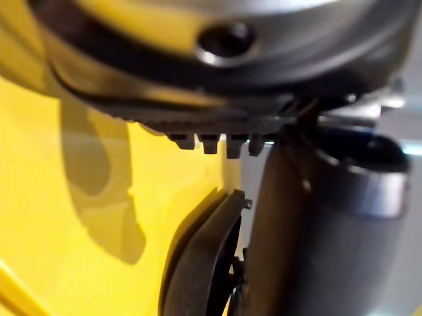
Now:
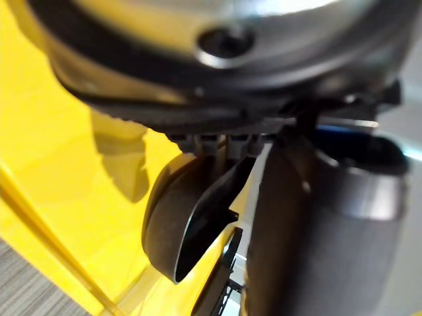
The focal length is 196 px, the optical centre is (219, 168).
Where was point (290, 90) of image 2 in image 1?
on the gripper
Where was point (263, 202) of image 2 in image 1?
on the gripper
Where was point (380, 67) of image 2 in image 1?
on the gripper
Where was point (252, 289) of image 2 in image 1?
on the gripper
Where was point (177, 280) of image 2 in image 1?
out of view
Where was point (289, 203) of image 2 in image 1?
on the gripper
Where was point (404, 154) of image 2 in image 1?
on the gripper
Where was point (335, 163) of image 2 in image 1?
on the gripper
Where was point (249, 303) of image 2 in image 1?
on the gripper
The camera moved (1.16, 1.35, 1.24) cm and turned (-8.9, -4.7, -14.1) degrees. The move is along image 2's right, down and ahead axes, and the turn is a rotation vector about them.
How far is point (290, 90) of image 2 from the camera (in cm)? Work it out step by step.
Same point in image 1: it moves with the camera, so can't triangulate
Depth ≈ 4.8 cm
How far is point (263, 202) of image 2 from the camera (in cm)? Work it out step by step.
Same point in image 1: it moves with the camera, so can't triangulate
Depth ≈ 6.2 cm
